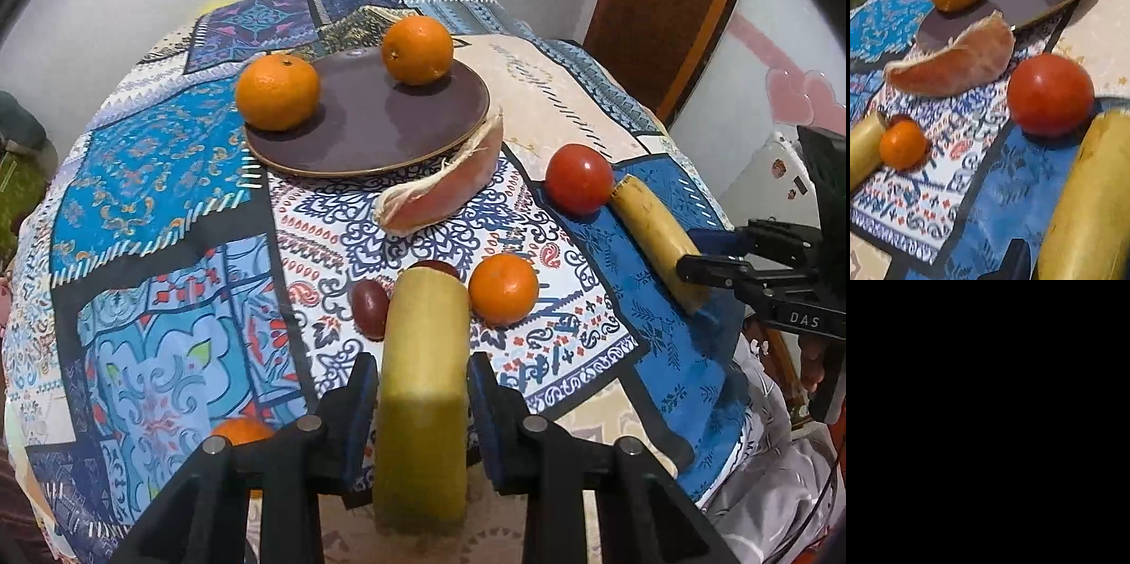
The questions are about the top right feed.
What's the distance from my viewpoint to the point at (x=869, y=123)? Roughly is fine. Use a full sentence.
Answer: The distance from the camera to the point at (x=869, y=123) is 21 centimeters.
More than 30 centimeters between the camera and the red tomato seen at (x=1049, y=93)?
Answer: no
Please report the distance between the lens and the point at (x=995, y=162). Roughly is fine. Use a full sentence.
Answer: The distance from the camera to the point at (x=995, y=162) is 18 centimeters.
What distance is the point at (x=993, y=62) from the camera at? Roughly is fine. Use a full sentence.
Answer: The camera sees the point at (x=993, y=62) at a depth of 22 centimeters.
